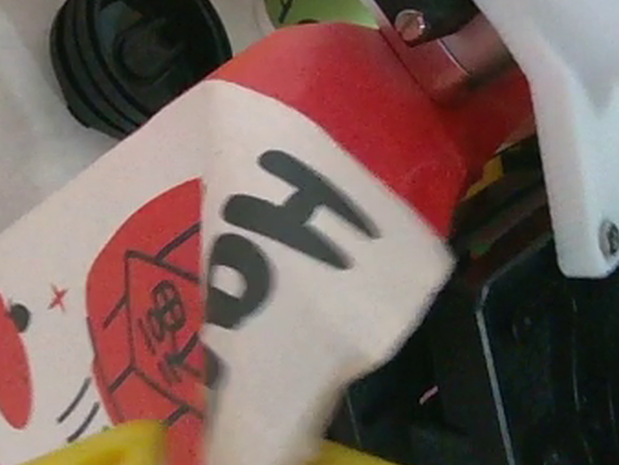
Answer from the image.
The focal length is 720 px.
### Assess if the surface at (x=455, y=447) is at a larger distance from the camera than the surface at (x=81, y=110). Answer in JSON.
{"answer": false}

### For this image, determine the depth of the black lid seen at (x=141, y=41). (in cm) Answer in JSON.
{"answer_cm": 34.5}

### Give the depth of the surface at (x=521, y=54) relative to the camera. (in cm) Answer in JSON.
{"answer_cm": 11.7}

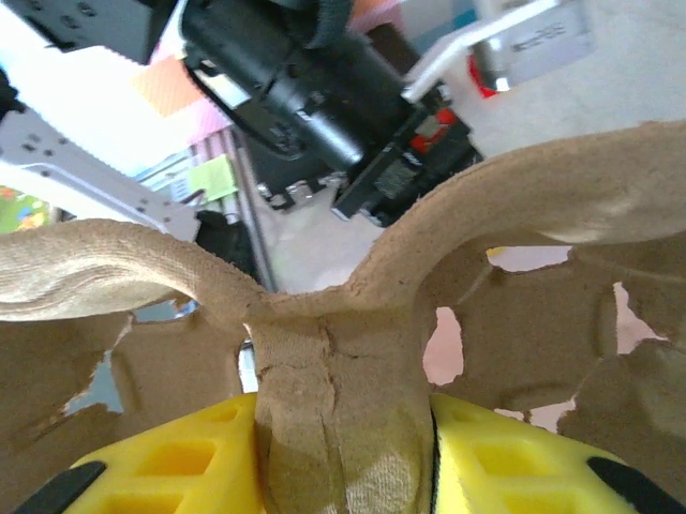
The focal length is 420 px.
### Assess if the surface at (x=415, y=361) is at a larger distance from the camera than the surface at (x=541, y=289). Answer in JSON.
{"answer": false}

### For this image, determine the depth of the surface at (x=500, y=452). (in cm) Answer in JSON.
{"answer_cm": 7.0}

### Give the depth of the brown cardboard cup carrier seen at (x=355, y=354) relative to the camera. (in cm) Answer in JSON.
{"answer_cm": 7.3}

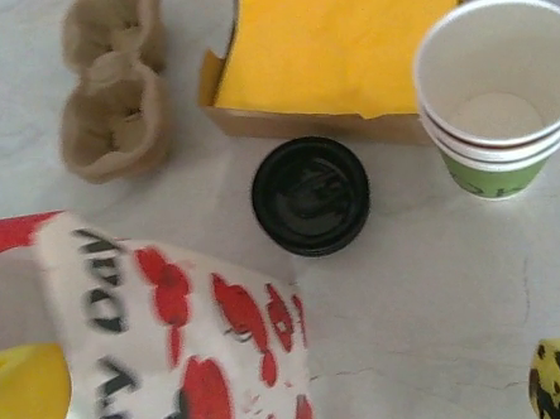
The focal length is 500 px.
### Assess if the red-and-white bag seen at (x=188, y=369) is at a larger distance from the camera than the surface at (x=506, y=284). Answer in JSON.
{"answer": false}

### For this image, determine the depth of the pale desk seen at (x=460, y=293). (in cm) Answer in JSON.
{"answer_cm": 36.3}

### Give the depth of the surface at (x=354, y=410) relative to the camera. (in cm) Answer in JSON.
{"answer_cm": 36.8}

